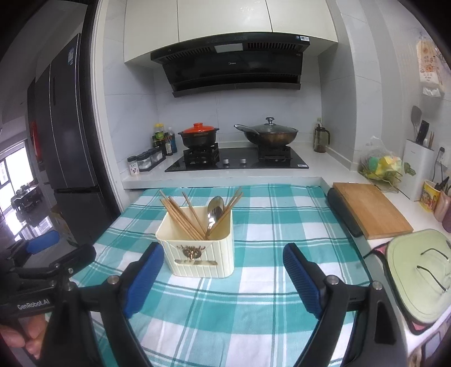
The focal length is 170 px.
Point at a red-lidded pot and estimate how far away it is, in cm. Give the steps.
Position in the image: (201, 135)
Opposite edges: (182, 138), (216, 132)
Size in pixels = √((216 - 182)² + (138 - 132)²) = 35 px
True size ≈ 19.9 cm
Depth = focal length × true size / size in pixels = 170 × 19.9 / 35 = 96.7 cm
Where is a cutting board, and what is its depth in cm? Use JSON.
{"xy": [367, 198], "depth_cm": 44.2}
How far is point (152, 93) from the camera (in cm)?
108.2
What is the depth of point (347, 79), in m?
0.558
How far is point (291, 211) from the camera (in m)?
0.567
